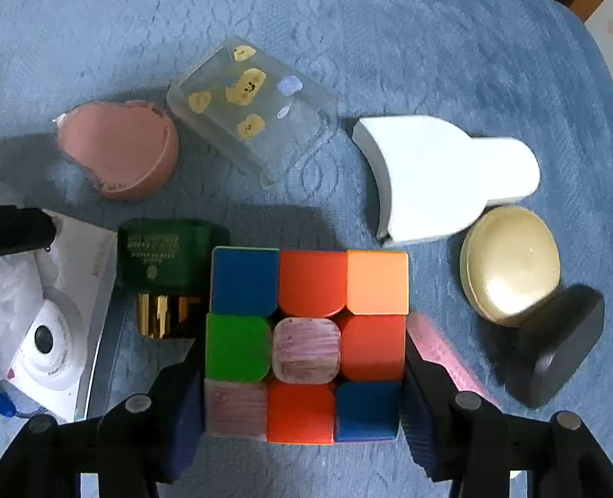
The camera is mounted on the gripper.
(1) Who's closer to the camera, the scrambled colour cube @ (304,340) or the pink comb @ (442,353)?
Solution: the scrambled colour cube
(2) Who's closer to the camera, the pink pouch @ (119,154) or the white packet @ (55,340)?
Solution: the white packet
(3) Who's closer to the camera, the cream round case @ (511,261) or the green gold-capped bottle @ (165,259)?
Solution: the green gold-capped bottle
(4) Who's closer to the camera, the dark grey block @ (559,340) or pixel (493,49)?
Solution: the dark grey block @ (559,340)
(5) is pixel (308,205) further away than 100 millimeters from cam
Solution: yes
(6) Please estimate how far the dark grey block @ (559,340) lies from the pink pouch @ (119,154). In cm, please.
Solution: 19.8 centimeters
